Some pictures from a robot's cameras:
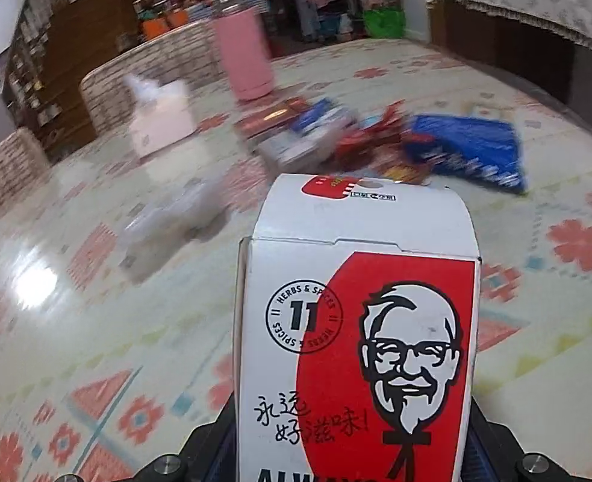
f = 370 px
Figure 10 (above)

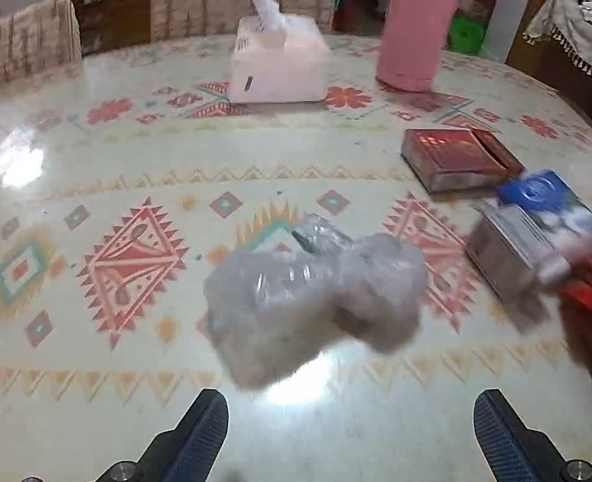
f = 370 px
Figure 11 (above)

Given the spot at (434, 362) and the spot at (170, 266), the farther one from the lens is the spot at (170, 266).
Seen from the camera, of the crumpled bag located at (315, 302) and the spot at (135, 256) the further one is the spot at (135, 256).
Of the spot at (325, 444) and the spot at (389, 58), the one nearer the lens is the spot at (325, 444).
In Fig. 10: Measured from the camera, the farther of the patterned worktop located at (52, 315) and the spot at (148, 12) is the spot at (148, 12).
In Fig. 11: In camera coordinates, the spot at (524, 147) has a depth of 33 centimetres.
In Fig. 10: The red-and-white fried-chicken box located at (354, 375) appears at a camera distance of 8 centimetres.
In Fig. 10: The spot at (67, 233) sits 43 centimetres from the camera.
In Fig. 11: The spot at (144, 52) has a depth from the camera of 47 centimetres.
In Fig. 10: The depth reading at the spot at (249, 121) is 43 centimetres.
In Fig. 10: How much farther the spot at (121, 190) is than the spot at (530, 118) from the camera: 10 centimetres.
